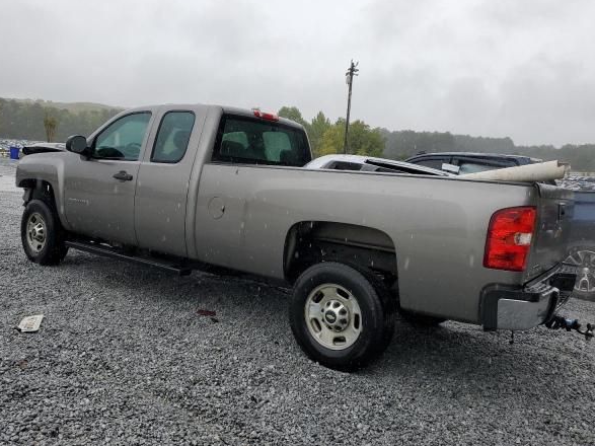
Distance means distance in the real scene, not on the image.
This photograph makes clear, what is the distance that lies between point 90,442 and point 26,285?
119 inches

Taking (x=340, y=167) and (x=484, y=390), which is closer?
(x=484, y=390)

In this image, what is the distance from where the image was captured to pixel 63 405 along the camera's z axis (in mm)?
2589

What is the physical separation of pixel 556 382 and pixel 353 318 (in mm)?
1676

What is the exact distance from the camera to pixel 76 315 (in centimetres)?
403

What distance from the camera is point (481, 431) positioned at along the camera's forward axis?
9.16 feet

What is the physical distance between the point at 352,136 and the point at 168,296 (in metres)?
64.4

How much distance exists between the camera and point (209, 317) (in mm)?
4310

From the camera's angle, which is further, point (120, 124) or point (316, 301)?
point (120, 124)

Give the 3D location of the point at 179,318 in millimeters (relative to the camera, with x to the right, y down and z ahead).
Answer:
(-1046, 852, 4200)

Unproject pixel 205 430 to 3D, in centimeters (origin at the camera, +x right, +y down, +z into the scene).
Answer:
(-49, 110, 251)

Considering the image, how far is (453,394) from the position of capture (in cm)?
324

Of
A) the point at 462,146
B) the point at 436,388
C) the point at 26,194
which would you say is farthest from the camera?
the point at 462,146

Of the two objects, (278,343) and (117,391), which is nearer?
(117,391)

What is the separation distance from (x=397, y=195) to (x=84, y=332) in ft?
8.49

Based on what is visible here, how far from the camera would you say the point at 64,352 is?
3.28 m

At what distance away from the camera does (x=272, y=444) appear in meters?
2.45

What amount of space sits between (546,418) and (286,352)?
70.7 inches

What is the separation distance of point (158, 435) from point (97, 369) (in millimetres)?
888

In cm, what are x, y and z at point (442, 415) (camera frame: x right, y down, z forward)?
(89, 118, 294)

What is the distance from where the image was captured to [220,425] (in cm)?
257

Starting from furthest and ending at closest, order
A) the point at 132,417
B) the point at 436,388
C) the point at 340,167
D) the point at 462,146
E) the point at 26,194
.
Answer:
the point at 462,146, the point at 26,194, the point at 340,167, the point at 436,388, the point at 132,417

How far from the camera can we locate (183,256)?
4.22 m
